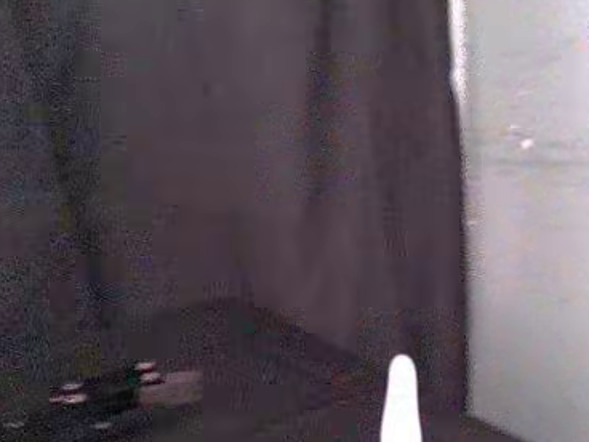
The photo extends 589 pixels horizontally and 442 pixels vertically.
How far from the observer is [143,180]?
0.782 metres

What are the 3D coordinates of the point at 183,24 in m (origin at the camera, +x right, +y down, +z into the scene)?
(-0.124, -0.220, 0.752)

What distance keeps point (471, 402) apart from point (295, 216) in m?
0.397

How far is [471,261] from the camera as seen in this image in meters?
0.873

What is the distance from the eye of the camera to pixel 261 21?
0.778 meters

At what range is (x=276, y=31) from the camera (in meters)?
0.784

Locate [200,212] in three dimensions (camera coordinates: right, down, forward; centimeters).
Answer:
(-11.7, -1.0, 82.1)

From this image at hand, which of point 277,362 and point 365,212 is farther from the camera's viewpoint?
point 365,212

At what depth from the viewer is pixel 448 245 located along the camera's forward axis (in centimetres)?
83.9

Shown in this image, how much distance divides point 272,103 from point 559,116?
1.131 ft

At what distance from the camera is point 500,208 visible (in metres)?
0.819

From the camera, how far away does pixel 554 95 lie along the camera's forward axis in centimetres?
72.1

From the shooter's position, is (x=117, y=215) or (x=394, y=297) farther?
(x=394, y=297)

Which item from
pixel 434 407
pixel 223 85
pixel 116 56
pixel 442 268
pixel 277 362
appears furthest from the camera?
pixel 442 268

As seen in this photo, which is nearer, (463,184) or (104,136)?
(104,136)

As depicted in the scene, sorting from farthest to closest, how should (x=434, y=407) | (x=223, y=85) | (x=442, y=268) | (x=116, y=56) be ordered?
(x=442, y=268) > (x=223, y=85) > (x=116, y=56) > (x=434, y=407)

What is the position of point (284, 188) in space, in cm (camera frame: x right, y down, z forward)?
(-1.2, -4.2, 84.0)

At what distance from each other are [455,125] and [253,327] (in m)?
0.364

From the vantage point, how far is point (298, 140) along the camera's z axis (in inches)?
32.49

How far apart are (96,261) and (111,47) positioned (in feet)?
0.809

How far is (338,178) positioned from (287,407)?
0.365 meters

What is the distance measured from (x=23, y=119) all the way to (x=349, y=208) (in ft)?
1.313

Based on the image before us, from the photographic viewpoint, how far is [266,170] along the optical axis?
829 millimetres
